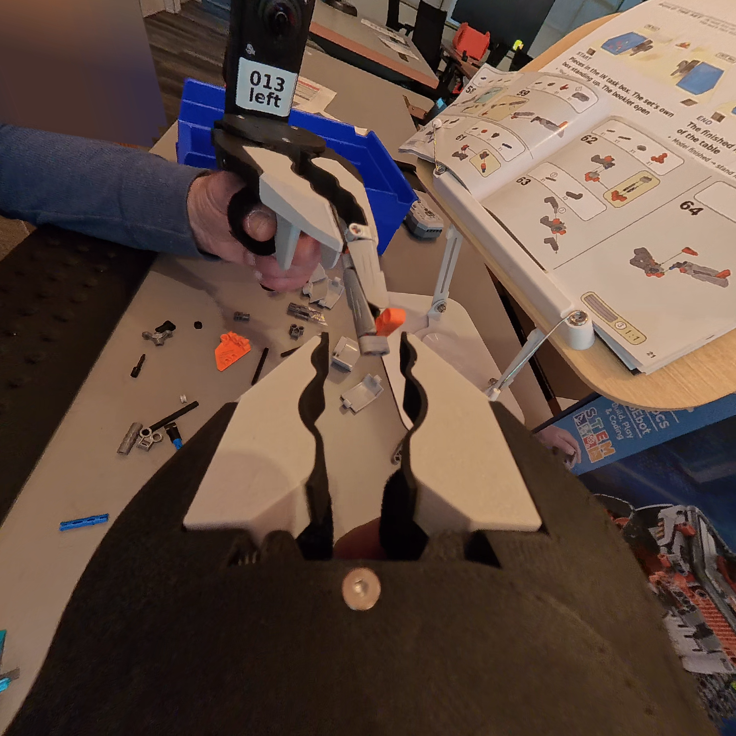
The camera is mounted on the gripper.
Query: The blue bin located at x=379, y=171 to the blue beam located at x=84, y=523, how far, in mm?
Result: I get 559 mm.
Query: The open instruction booklet located at x=603, y=192 to pixel x=574, y=92, how far, in mm?
Result: I get 101 mm.
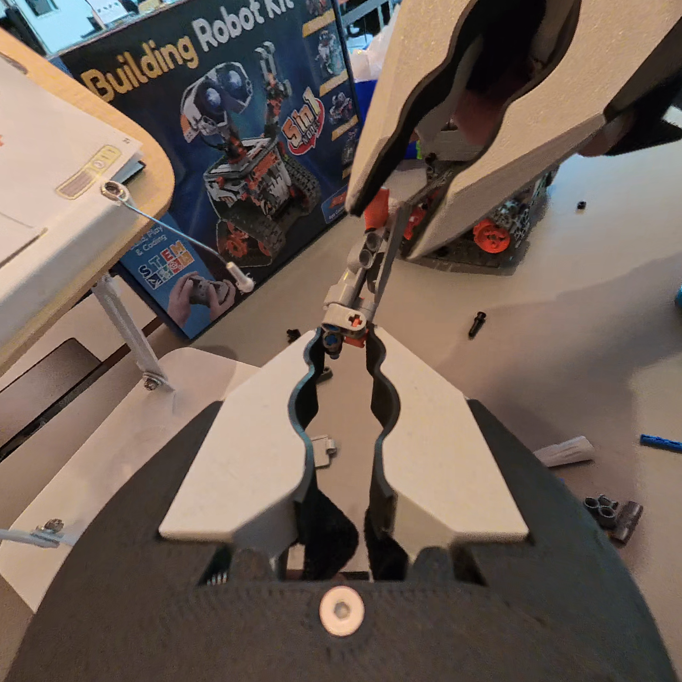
Query: The white stand located at x=107, y=447 to the slim grey brick assembly located at x=356, y=285, how far, in mm?
Result: I get 297 mm.
Query: The dark blue kit box located at x=244, y=130 to the tracked vehicle model located at x=492, y=234, how far, in mm?
Result: I get 250 mm.
